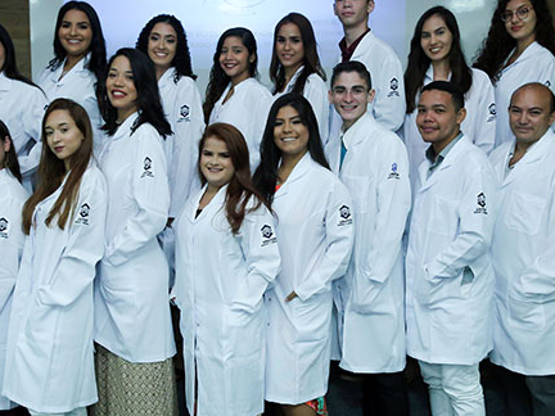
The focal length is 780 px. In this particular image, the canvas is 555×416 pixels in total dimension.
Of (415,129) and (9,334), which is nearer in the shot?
(9,334)

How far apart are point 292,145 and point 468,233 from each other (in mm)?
679

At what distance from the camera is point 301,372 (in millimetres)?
2754

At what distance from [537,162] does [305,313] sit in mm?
987

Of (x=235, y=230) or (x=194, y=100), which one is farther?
(x=194, y=100)

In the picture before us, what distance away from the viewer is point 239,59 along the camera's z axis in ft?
11.1

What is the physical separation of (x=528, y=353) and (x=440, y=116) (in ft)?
3.01

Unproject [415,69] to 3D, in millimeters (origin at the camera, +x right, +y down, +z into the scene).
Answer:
(610, -611, 3489)

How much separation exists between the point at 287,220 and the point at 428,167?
572 mm

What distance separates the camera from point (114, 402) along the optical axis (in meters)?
2.85

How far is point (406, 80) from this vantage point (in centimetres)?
351

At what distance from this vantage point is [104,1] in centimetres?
492

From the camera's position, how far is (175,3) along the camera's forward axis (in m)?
4.97

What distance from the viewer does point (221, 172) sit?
270 centimetres

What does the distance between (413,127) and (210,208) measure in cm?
118

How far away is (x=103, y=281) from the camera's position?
278cm

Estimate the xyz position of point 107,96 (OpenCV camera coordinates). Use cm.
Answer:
(-65, -42, 293)

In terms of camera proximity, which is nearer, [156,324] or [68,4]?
[156,324]

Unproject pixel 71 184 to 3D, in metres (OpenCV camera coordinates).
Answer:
(-0.72, -0.08, 2.66)

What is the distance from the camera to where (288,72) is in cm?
344

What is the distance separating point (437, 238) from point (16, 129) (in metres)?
1.79
